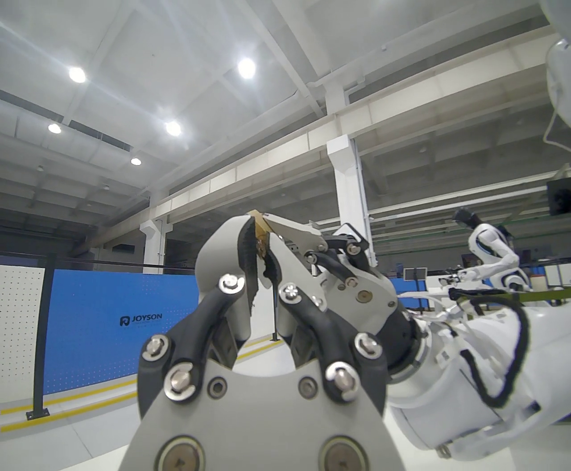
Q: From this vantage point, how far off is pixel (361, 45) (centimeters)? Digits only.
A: 577
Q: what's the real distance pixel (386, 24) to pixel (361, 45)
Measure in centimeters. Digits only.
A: 77
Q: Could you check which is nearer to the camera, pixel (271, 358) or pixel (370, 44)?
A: pixel (271, 358)
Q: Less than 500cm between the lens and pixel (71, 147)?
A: No
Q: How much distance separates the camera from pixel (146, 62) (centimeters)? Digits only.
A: 583
